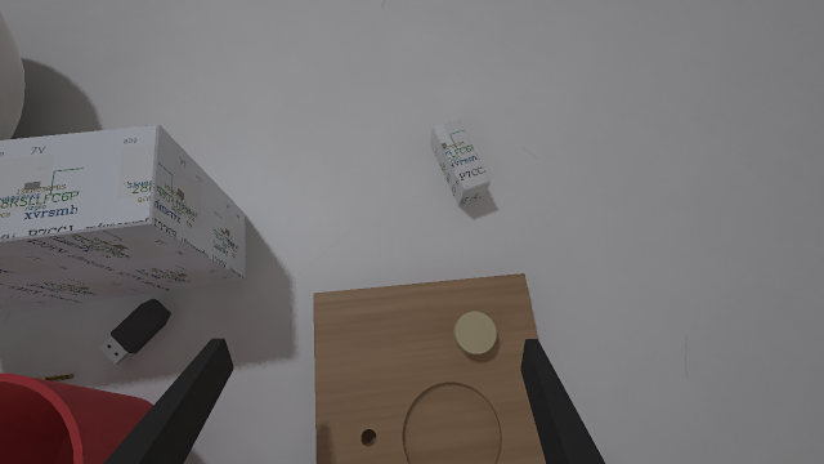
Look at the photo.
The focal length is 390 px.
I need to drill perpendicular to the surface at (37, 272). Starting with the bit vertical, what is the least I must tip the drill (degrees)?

90°

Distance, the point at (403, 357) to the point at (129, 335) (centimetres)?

15.4cm

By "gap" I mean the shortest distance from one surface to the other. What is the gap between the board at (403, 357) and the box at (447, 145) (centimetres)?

5.2cm

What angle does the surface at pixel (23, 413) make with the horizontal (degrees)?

81°

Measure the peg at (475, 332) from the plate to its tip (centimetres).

0.9cm

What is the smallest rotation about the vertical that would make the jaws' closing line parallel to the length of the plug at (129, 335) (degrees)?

51°

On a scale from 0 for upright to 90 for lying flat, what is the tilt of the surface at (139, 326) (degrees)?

90°

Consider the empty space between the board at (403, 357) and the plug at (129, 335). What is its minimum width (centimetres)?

8.5cm

